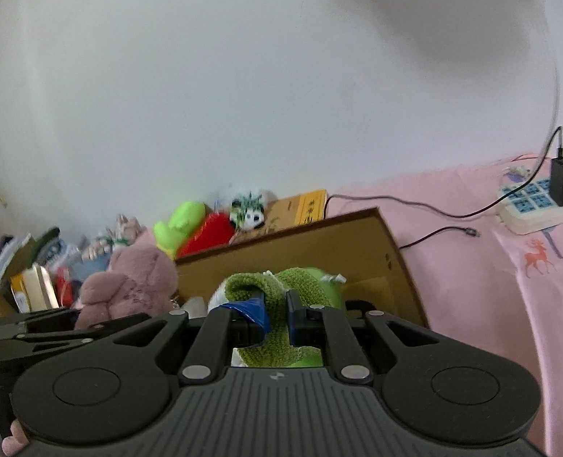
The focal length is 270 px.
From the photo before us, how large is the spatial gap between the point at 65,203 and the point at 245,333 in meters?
1.041

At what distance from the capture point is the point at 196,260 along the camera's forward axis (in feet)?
1.095

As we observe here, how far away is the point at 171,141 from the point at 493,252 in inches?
25.22

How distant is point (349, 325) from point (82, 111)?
0.801 metres

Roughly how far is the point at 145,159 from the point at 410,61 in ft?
2.027

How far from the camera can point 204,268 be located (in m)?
0.341

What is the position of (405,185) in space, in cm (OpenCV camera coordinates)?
(23.9, -8.3, 47.9)

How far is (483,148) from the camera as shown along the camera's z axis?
419 millimetres

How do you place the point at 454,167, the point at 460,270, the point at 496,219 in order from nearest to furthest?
the point at 460,270
the point at 496,219
the point at 454,167

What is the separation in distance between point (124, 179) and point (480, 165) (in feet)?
2.838

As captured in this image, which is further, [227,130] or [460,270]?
[227,130]

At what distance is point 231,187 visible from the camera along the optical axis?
559mm

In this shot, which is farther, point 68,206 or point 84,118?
point 68,206

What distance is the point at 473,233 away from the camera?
317 millimetres

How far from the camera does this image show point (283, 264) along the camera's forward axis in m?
0.331

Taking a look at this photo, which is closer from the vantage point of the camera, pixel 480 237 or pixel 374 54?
pixel 480 237

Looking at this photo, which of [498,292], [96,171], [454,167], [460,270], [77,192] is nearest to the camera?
[498,292]

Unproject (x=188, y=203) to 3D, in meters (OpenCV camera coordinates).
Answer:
(-0.212, -0.056, 0.588)

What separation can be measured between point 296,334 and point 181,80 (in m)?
0.548

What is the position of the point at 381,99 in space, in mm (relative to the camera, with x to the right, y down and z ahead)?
(180, -233, 423)

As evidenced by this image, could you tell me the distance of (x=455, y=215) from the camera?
364 millimetres

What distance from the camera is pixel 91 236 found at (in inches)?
32.43

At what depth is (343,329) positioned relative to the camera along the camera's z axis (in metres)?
0.079
